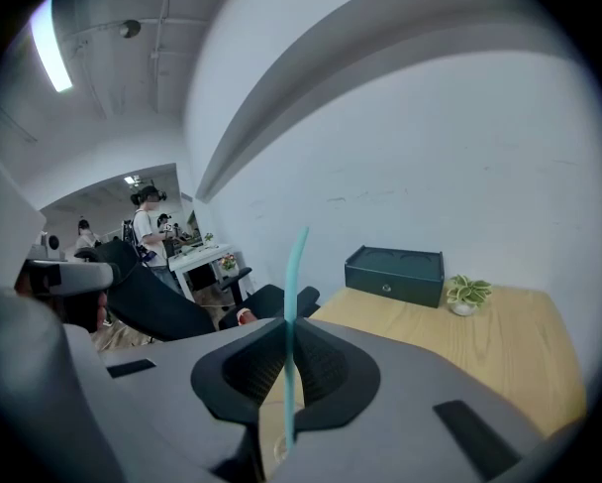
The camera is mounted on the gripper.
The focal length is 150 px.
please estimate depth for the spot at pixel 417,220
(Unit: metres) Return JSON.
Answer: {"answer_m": 0.365}
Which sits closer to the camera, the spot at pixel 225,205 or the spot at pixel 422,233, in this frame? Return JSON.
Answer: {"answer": "spot at pixel 422,233"}
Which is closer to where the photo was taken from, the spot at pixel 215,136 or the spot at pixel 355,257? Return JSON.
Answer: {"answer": "spot at pixel 355,257"}
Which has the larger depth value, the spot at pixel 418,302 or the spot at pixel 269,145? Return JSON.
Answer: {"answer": "spot at pixel 269,145"}
